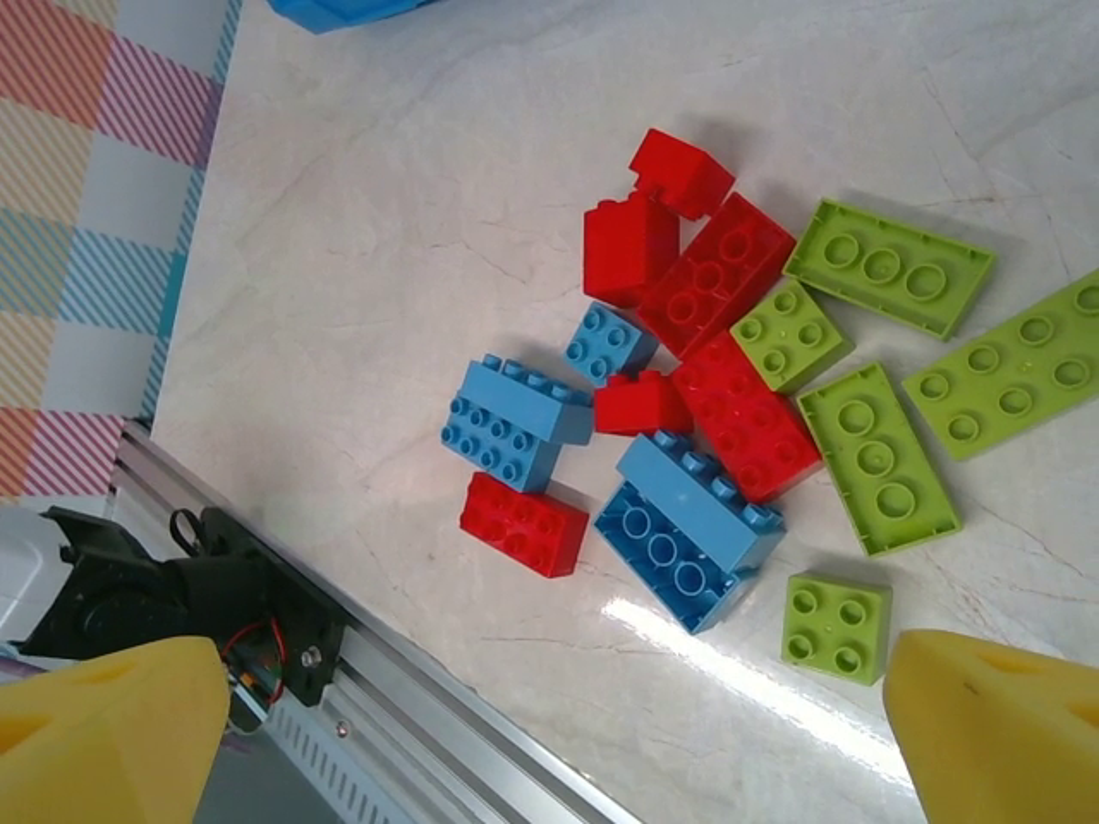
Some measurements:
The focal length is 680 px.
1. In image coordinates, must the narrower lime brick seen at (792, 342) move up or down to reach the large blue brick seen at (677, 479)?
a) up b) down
b
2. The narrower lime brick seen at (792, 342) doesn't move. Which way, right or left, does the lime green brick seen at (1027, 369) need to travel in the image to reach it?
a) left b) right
a
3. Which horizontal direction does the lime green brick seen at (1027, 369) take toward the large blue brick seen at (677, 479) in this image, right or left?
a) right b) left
b
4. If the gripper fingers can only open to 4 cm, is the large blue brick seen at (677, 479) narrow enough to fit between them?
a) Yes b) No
a
